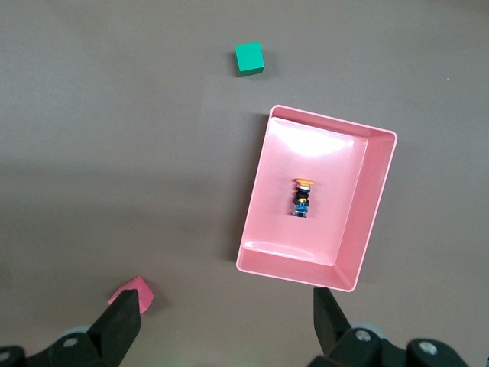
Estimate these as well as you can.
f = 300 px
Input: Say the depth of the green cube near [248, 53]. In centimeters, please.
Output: Looks like 56cm.
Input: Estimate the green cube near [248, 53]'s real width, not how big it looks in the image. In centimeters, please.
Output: I'd say 5cm.
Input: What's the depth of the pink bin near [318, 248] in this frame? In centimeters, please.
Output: Looks like 67cm.
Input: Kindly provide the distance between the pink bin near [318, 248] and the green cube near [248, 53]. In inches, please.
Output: Roughly 17in in a straight line.
